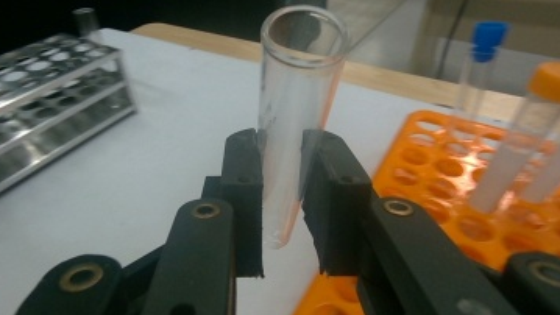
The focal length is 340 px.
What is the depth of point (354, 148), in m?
0.32
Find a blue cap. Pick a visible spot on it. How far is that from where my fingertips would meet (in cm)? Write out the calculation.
Where the fingertips would meet: at (283, 182), depth: about 11.2 cm
Blue cap: at (490, 31), depth: about 18.9 cm
Ahead = object depth - fingertip depth = 18.9 - 11.2 = 7.7 cm
Right of the fingertips: about 12.2 cm
Down from the fingertips: about -8.0 cm
Distance = sqrt(ahead^2 + right^2 + down^2) = sqrt(7.7^2 + 12.2^2 + (-8.0)^2) = 16.5 cm
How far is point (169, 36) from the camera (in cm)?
60.3
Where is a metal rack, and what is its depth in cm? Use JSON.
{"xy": [22, 119], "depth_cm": 29.5}
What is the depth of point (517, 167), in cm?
17.3
